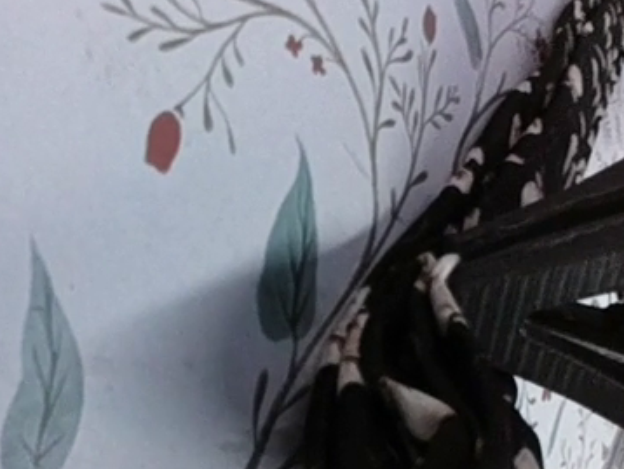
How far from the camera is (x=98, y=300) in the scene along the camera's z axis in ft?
0.22

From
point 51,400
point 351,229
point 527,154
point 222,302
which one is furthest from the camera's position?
point 527,154

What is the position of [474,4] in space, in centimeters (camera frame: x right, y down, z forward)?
(4.6, -6.5, 15.6)

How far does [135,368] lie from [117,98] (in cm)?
3.4

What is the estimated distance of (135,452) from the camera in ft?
0.23

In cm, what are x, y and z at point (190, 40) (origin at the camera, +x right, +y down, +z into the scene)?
(-1.7, -2.7, 8.0)

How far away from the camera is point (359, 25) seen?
0.11m

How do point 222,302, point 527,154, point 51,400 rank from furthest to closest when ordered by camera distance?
point 527,154 > point 222,302 > point 51,400

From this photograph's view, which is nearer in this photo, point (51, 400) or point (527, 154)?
point (51, 400)

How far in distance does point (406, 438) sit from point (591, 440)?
25.3 cm

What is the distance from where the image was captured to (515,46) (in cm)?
17.9

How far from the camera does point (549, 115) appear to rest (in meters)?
0.17

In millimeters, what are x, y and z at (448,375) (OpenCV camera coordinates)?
(21, 21, 86)

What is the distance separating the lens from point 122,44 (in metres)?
0.07

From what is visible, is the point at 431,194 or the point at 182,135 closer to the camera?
the point at 182,135

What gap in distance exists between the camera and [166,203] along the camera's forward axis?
0.251ft

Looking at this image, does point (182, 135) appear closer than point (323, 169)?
Yes

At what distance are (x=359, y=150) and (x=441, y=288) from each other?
3.0cm

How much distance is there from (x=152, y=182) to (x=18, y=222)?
0.064ft

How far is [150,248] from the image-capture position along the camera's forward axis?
0.244ft

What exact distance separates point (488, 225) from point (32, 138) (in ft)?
0.28

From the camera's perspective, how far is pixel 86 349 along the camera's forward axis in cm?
6.7
